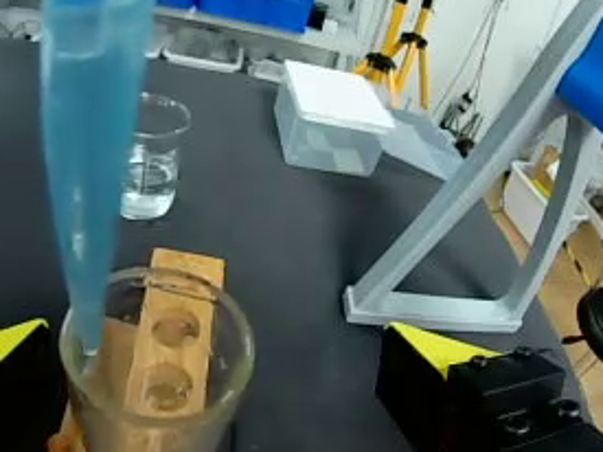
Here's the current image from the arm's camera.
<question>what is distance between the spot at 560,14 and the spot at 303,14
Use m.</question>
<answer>About 1.75 meters</answer>
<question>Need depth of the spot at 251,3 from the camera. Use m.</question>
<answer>About 1.50 meters</answer>
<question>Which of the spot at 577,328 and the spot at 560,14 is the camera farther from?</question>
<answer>The spot at 560,14</answer>
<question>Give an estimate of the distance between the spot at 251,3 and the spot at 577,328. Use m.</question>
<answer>About 1.83 meters</answer>
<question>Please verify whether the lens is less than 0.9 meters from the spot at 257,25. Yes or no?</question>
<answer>No</answer>
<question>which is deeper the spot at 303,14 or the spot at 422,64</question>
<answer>The spot at 422,64</answer>
